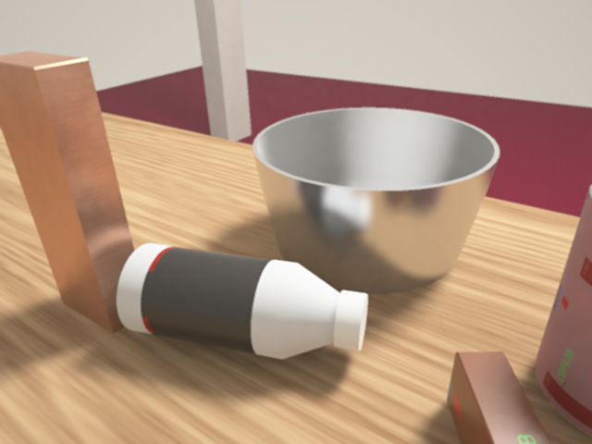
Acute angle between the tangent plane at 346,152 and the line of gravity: 10 degrees
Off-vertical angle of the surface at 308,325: 21 degrees
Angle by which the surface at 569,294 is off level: 90 degrees
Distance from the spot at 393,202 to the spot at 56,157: 0.176 m
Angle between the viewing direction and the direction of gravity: 61 degrees
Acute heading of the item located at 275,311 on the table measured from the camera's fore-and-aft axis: 73 degrees
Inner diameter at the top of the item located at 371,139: 0.164 m
